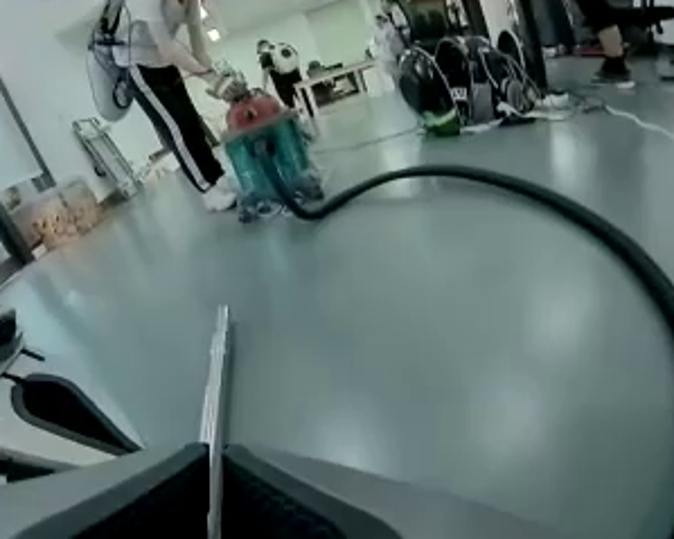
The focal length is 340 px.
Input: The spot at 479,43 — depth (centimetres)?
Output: roughly 155.1 centimetres
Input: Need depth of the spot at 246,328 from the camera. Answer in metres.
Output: roughly 0.731 metres
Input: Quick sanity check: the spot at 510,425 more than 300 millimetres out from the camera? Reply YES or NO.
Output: YES
